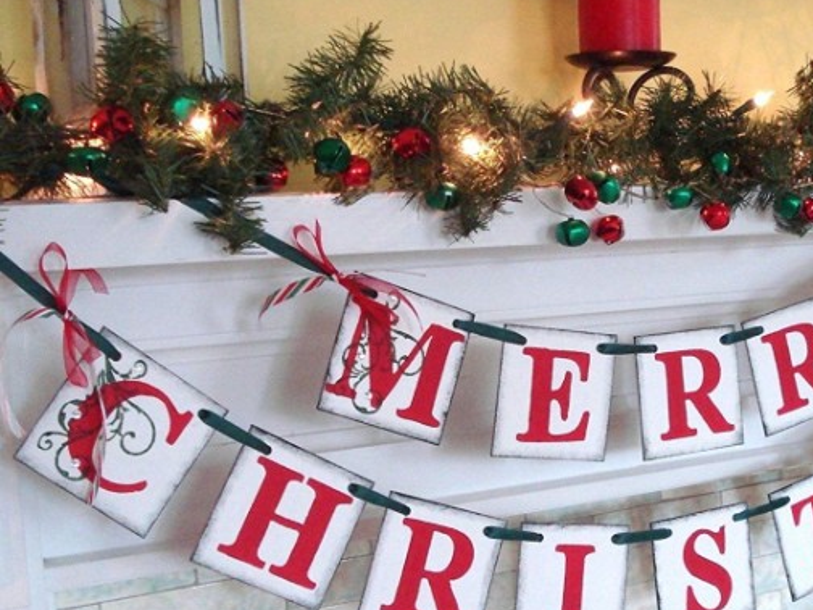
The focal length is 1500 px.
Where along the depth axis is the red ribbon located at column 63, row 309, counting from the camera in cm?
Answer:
99.2
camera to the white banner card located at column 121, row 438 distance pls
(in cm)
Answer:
102.7
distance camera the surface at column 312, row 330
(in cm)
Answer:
112.3
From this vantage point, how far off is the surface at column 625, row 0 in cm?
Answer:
117.3
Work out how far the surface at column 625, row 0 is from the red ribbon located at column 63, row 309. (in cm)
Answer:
48.5
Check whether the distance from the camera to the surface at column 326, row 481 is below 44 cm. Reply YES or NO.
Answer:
NO
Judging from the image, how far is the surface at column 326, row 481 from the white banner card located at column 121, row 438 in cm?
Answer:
14.4
